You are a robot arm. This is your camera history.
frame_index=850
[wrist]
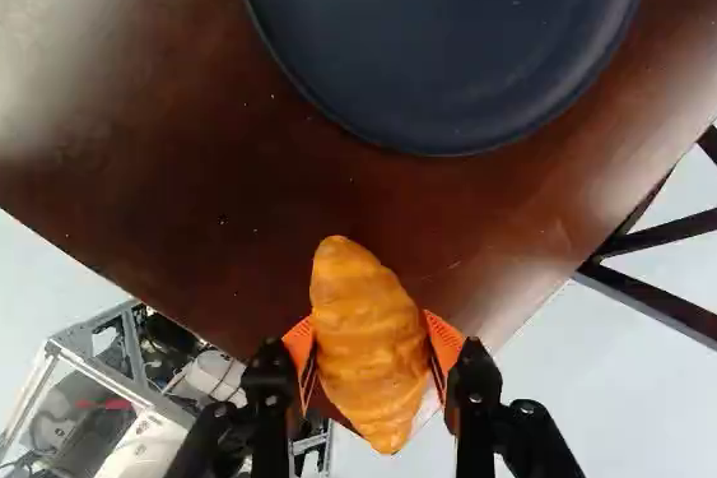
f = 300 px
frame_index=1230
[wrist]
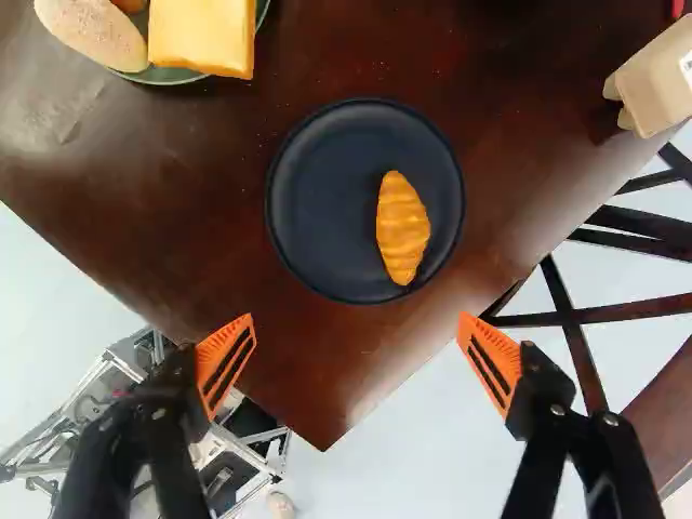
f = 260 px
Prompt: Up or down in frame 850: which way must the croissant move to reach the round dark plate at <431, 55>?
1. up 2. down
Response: 1.

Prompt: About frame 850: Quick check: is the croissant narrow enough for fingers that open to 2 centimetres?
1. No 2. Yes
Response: 1.

